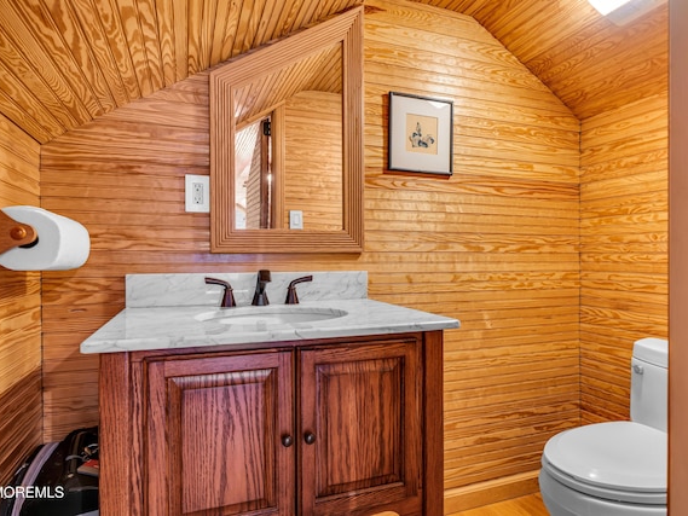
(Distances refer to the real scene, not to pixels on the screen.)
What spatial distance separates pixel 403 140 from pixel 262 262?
0.83m

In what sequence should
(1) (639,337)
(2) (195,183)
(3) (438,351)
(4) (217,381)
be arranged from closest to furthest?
(4) (217,381)
(3) (438,351)
(2) (195,183)
(1) (639,337)

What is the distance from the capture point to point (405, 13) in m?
1.93

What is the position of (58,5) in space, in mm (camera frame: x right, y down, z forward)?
(-604, -535, 873)

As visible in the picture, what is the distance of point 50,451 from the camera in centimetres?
129

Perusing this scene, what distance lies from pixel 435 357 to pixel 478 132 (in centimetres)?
128

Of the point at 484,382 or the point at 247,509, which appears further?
the point at 484,382

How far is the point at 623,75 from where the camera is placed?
195cm

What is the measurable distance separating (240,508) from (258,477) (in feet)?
0.26

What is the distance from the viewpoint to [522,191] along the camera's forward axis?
7.06ft

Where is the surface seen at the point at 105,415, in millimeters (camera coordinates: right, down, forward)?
(-529, 348, 919)

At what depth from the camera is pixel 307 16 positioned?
1.69 m

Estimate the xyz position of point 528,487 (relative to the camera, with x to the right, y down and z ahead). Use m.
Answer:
(0.91, 1.13, 2.11)

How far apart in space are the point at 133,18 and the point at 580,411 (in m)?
2.58

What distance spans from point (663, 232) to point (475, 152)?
0.86m

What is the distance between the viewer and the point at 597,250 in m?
2.19

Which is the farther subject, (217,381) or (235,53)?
(235,53)

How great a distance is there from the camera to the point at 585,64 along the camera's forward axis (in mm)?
2006

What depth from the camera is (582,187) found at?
2274mm

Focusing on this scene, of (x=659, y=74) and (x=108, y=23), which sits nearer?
(x=108, y=23)

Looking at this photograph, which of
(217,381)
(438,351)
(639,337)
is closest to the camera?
(217,381)

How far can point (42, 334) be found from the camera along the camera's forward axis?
1439 mm

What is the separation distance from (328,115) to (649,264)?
157cm
